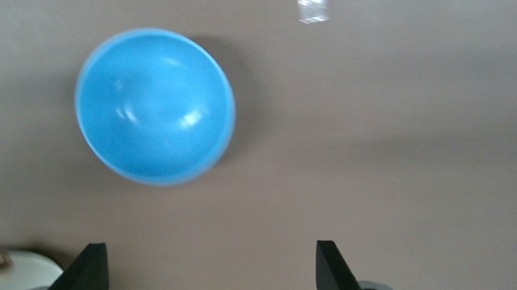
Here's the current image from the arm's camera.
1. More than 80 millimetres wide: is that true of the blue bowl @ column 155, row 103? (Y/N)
Y.
